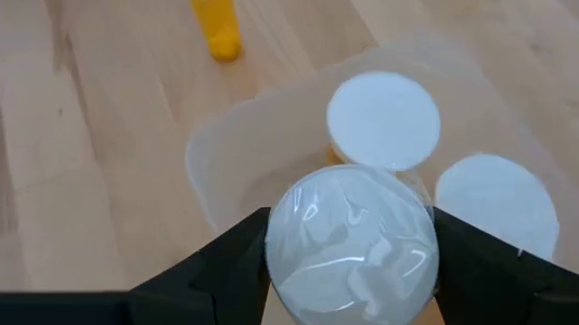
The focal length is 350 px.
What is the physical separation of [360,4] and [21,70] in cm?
22.6

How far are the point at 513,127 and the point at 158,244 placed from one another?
21.3cm

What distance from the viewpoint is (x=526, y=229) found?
11.2cm

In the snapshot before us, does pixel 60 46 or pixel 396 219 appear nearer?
pixel 396 219

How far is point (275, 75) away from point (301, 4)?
6.2 centimetres

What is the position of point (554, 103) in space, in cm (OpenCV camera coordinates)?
(16.6, -3.7, 20.7)

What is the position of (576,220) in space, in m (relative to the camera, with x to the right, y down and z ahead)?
(0.156, 0.032, 0.180)

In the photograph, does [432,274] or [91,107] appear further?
[91,107]

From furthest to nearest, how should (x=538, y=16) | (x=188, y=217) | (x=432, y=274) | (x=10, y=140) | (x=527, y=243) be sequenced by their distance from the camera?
(x=538, y=16) → (x=10, y=140) → (x=188, y=217) → (x=527, y=243) → (x=432, y=274)

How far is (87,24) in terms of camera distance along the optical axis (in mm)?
243

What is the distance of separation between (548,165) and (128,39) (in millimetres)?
272

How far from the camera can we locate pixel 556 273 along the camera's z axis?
0.201ft

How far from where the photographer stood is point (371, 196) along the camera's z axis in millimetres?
95

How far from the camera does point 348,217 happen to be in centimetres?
9.3

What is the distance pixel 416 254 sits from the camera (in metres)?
0.09

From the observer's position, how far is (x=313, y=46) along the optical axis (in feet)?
0.76

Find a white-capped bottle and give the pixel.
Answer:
(354, 250)

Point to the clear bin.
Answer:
(222, 148)

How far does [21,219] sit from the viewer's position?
0.19 m
